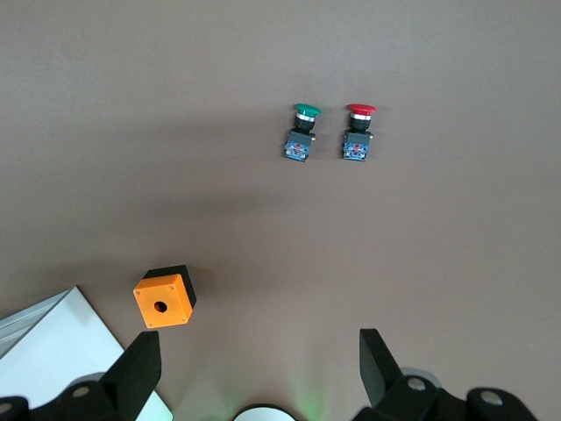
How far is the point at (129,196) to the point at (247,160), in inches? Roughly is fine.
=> My estimate is 8 in.
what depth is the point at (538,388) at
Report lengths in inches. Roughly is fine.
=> It's roughly 27 in from the lens.
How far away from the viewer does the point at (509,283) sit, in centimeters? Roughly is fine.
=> I'd say 60 cm.
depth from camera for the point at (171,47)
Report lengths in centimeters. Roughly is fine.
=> It's 48 cm away.
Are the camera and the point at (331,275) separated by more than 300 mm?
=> yes
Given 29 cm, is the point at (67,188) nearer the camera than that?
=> no
